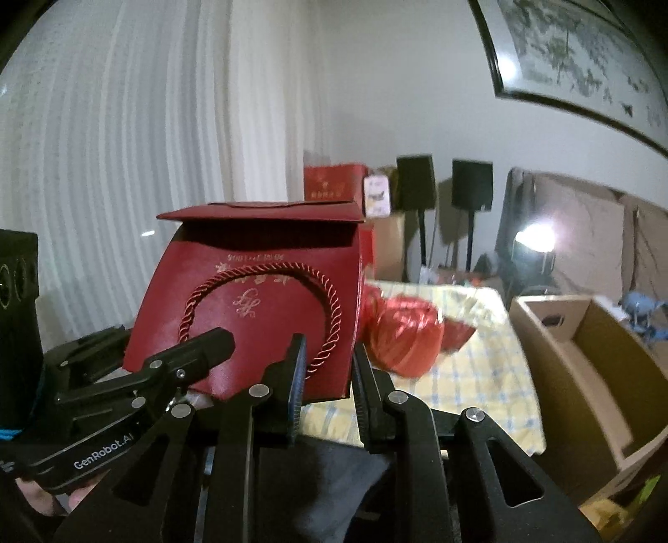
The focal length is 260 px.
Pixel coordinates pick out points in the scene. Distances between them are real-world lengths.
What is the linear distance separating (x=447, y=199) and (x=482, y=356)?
1046 millimetres

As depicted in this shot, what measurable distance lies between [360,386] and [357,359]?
0.020 meters

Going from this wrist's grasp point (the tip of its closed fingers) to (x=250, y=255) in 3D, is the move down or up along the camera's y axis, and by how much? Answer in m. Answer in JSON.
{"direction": "up", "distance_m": 0.051}

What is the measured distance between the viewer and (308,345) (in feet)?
0.462

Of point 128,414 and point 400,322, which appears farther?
point 400,322

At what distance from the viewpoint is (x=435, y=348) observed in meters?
0.283

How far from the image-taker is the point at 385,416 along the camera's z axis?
0.076 m

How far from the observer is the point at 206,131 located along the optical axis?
54.8cm

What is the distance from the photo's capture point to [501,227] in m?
1.063

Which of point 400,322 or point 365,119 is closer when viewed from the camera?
point 400,322

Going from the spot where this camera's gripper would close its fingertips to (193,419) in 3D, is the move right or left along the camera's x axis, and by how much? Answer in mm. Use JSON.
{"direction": "left", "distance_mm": 45}

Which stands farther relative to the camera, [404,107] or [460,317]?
[404,107]

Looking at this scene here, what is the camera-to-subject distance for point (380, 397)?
85 mm

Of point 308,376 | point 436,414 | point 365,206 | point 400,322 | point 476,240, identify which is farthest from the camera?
point 476,240

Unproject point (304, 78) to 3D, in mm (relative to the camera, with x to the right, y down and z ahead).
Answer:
(-101, -873, 881)

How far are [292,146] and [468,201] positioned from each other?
0.769 m

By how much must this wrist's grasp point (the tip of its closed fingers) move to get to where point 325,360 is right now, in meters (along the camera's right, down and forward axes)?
(-0.002, 0.009, 0.004)

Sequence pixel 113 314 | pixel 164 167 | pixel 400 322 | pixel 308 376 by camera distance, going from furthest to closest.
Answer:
pixel 164 167
pixel 113 314
pixel 400 322
pixel 308 376

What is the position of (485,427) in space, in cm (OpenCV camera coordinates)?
(5.2, 4.9, 6.1)

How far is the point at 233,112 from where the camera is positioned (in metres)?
0.558

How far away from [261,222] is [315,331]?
0.092 metres

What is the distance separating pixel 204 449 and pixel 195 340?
0.239 feet

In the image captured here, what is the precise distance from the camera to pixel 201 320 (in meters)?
0.145

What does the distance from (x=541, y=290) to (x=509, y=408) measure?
458 millimetres

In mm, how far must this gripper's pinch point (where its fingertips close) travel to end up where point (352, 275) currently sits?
51

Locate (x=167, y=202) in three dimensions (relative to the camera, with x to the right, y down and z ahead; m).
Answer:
(-0.419, -0.194, 0.561)

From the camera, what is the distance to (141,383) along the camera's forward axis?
3.37 inches
